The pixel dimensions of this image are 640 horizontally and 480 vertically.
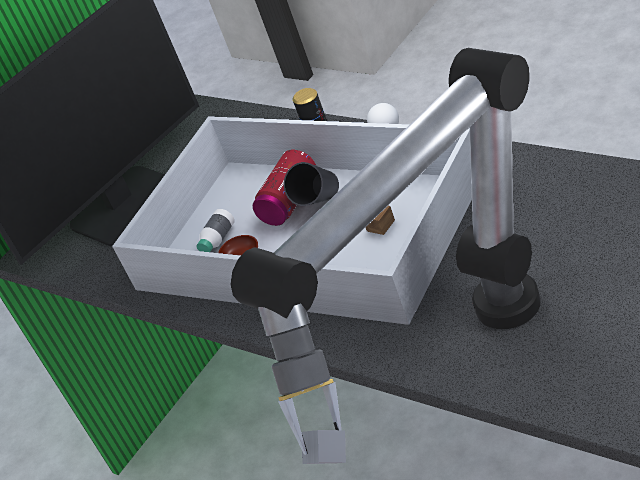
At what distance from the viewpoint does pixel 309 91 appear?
2575 millimetres

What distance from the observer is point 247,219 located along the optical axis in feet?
8.32

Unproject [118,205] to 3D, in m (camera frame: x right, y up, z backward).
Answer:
(-0.434, 0.074, -2.690)

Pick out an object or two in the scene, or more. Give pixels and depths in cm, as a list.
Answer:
- cup [309,184]: 250.5 cm
- monitor [88,127]: 256.3 cm

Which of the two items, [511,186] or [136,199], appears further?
[136,199]

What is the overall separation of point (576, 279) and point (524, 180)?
0.983ft

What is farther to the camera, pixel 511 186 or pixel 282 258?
pixel 511 186

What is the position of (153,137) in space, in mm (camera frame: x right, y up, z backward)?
(-360, 221, -2701)

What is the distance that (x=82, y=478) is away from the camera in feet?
10.33

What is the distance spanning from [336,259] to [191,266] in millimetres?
273

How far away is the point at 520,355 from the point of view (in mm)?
2054

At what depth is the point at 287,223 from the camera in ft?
8.16

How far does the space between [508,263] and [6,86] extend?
40.71 inches

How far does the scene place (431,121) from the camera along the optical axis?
6.148 feet

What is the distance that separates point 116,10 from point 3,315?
1.49 metres

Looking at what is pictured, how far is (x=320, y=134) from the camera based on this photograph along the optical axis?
8.271 feet

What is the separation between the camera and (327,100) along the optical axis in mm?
4089

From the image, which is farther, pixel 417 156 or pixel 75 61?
pixel 75 61
